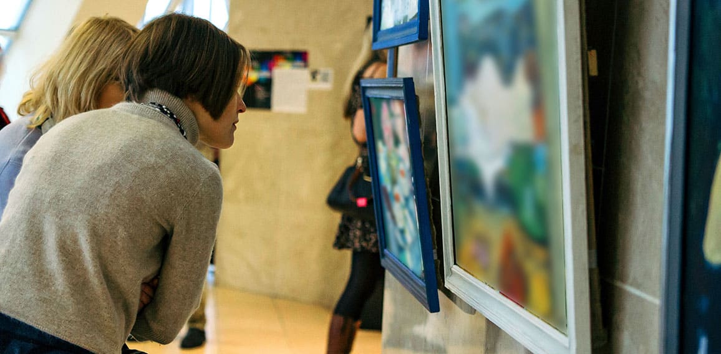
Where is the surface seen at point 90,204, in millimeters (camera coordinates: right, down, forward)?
(-576, 59, 1638)

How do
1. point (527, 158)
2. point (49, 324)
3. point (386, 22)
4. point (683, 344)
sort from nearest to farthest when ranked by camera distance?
point (683, 344) → point (527, 158) → point (49, 324) → point (386, 22)

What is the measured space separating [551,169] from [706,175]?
384mm

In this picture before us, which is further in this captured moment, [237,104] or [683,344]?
[237,104]

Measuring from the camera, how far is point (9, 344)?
163 cm

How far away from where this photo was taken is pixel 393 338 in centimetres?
268

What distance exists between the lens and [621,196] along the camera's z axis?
3.96 ft

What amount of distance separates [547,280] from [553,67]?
1.22ft

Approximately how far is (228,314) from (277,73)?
196cm

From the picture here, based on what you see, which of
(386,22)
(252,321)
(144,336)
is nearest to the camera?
(144,336)

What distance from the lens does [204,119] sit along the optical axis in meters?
1.92

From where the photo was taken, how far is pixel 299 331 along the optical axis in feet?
17.6

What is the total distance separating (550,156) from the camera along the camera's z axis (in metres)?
1.24

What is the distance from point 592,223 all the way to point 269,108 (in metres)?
5.24

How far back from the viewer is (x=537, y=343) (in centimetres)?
136

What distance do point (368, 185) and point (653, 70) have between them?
9.03 feet

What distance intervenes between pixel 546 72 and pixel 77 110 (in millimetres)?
1770

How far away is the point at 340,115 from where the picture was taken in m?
5.98

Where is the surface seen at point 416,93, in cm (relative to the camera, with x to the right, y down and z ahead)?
(17, -26, 235)

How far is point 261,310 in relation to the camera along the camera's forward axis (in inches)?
232

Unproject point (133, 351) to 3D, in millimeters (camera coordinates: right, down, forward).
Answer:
(-591, 455, 1991)

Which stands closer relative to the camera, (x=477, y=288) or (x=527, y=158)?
(x=527, y=158)

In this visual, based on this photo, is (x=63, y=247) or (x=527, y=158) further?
(x=63, y=247)
